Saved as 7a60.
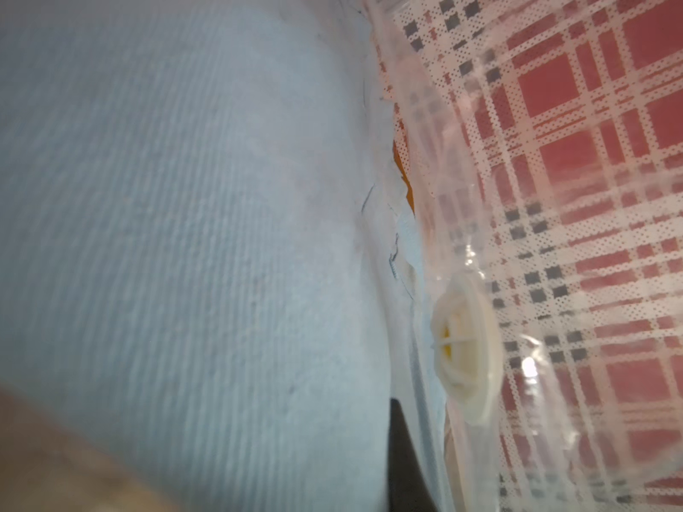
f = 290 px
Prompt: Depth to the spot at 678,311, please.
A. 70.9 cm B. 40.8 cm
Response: B. 40.8 cm

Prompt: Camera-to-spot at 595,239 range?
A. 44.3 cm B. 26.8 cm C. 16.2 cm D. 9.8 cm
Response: A. 44.3 cm

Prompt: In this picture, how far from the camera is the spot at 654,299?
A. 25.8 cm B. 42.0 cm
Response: B. 42.0 cm

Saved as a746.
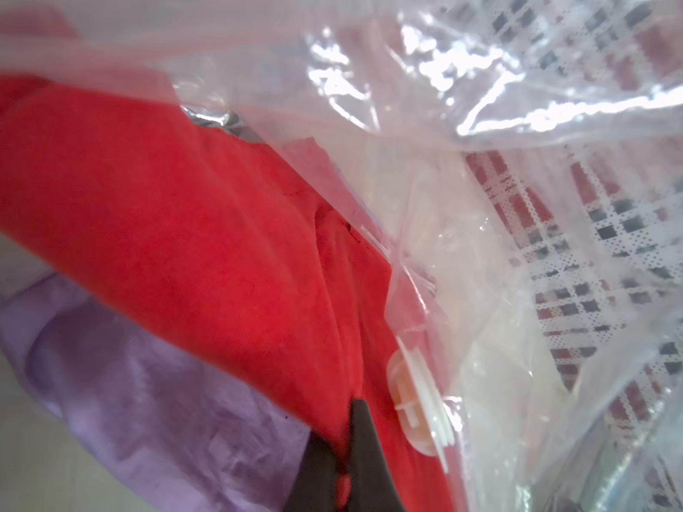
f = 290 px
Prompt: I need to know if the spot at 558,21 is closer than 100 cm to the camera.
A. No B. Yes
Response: B. Yes

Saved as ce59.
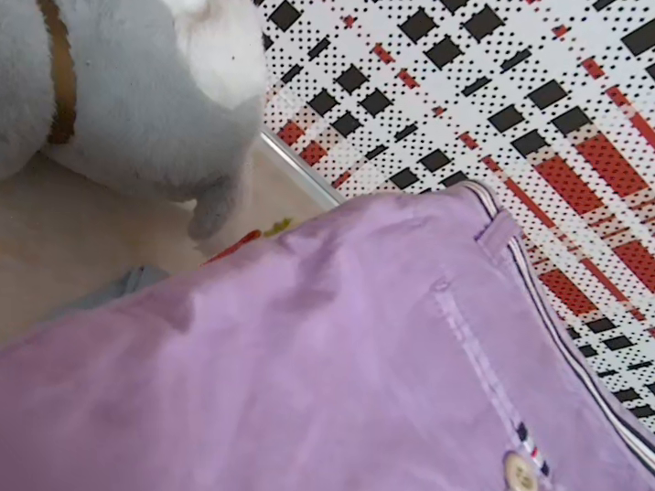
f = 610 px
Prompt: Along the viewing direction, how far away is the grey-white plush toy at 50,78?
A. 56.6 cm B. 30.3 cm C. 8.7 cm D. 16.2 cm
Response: B. 30.3 cm

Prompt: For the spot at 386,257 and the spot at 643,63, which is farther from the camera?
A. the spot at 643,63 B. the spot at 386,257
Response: A. the spot at 643,63

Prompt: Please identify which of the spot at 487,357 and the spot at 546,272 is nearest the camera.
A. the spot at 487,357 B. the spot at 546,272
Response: A. the spot at 487,357

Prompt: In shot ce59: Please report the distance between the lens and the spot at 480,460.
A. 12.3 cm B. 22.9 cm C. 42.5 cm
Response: B. 22.9 cm

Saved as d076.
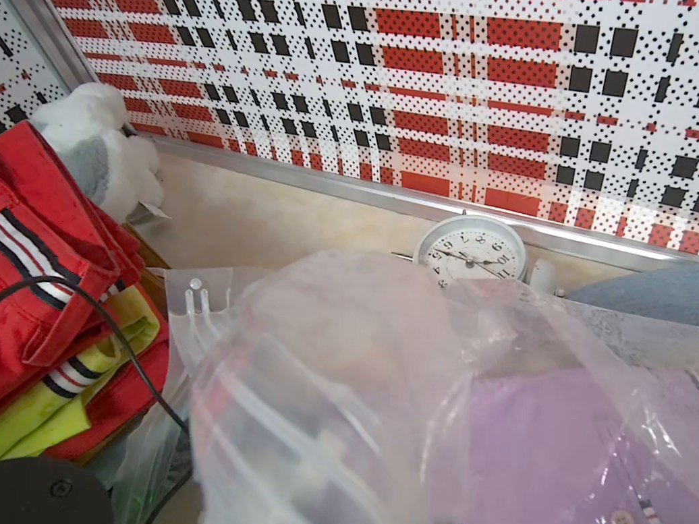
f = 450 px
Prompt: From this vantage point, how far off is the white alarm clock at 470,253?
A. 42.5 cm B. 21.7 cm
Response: A. 42.5 cm

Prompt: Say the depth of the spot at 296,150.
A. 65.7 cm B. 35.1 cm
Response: A. 65.7 cm

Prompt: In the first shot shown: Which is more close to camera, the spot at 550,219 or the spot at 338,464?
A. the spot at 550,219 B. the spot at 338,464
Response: B. the spot at 338,464

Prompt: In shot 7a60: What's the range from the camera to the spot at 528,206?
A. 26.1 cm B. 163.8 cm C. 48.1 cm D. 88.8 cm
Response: C. 48.1 cm

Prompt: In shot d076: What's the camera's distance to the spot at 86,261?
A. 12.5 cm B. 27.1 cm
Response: B. 27.1 cm

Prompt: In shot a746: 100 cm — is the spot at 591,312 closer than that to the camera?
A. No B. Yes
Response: B. Yes

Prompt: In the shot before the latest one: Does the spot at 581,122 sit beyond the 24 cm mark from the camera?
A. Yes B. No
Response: A. Yes

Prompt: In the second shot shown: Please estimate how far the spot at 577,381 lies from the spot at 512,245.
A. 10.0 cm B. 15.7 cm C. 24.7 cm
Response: C. 24.7 cm

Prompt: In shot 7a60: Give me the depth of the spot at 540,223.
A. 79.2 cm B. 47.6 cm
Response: B. 47.6 cm

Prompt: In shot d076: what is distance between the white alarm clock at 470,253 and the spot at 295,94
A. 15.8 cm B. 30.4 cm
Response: B. 30.4 cm

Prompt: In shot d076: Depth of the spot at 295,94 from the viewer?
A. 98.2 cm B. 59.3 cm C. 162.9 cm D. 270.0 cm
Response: B. 59.3 cm

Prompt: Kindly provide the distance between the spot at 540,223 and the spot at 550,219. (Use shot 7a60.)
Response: 1.6 cm

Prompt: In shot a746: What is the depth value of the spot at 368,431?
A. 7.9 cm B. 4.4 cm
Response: A. 7.9 cm

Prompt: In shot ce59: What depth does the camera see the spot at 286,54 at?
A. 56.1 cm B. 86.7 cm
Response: A. 56.1 cm

